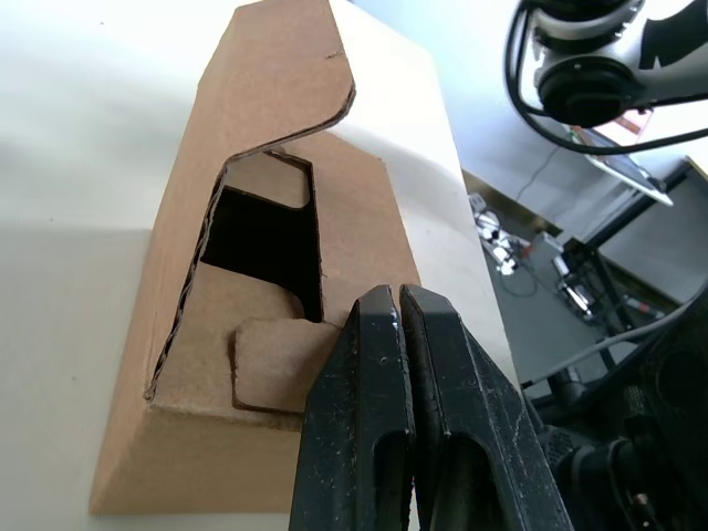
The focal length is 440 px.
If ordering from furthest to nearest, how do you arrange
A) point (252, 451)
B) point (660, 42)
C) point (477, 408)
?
point (660, 42), point (252, 451), point (477, 408)

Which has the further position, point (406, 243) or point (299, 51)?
point (406, 243)

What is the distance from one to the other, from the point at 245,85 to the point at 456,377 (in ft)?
0.23

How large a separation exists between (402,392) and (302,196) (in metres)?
0.07

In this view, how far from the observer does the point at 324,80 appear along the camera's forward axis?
77 millimetres

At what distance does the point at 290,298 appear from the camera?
98 millimetres

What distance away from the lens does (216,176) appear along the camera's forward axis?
0.244 feet

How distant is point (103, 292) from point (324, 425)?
11.3 cm

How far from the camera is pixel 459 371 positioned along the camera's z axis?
0.215 ft

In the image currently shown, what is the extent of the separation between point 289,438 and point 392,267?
5.7 centimetres

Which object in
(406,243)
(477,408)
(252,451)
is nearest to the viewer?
(477,408)

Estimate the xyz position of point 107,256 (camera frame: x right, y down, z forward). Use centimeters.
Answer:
(-8.7, -0.3, 15.2)

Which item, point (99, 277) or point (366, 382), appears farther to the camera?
point (99, 277)

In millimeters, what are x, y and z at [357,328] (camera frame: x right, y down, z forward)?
(1, 11, 76)

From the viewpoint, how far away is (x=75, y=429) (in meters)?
0.11

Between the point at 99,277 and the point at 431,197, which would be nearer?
the point at 99,277

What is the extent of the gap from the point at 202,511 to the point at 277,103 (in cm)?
10.3

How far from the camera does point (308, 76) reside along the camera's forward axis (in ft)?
0.26

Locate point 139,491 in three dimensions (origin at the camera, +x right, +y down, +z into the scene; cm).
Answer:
(-4.9, 5.2, 9.8)

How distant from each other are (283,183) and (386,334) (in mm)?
68

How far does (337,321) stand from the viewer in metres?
0.10

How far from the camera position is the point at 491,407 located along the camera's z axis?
62mm

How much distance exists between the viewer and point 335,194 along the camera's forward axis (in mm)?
135
